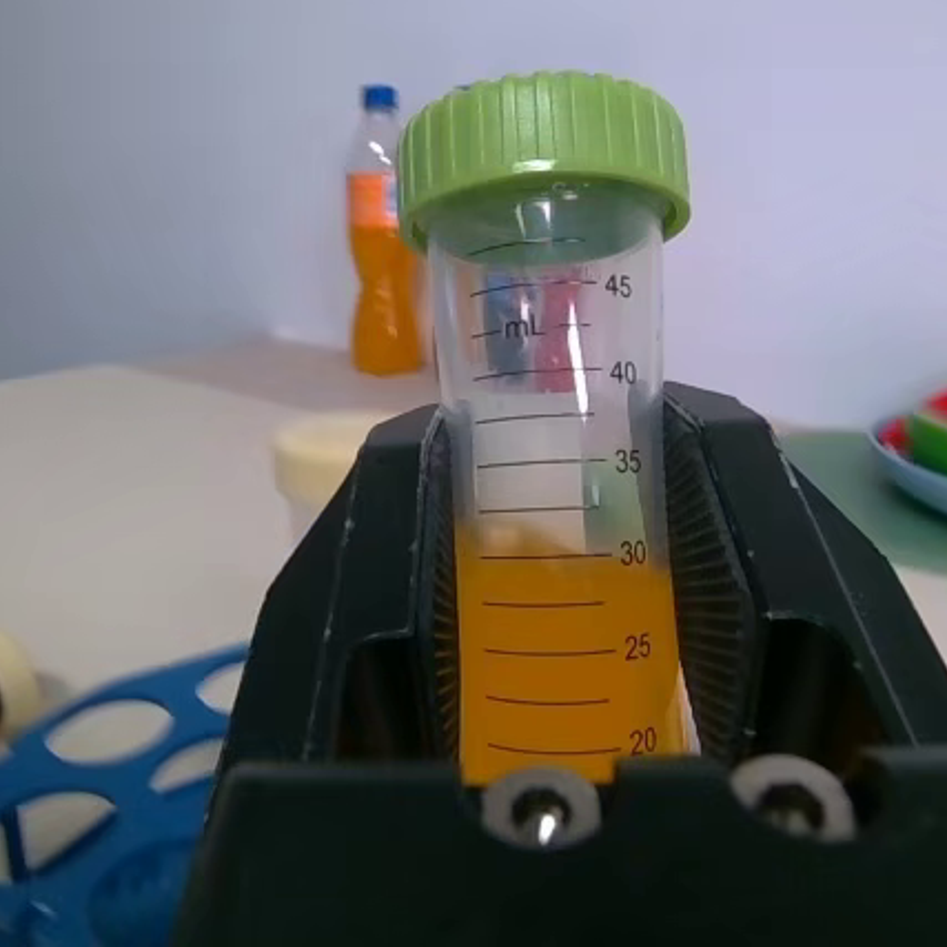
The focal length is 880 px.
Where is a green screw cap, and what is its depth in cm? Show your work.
Pixel: (564, 125)
Edges: (397, 165), (683, 150)
Span in the image = sqrt((683 - 397)^2 + (165 - 150)^2) = 286 px
Actual span ≈ 3.0 cm
Distance from the camera = focal length * actual span / span in the image = 880 * 3.0 / 286 = 9.2 cm
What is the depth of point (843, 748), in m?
0.06
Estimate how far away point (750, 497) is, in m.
0.07
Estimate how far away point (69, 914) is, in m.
0.16
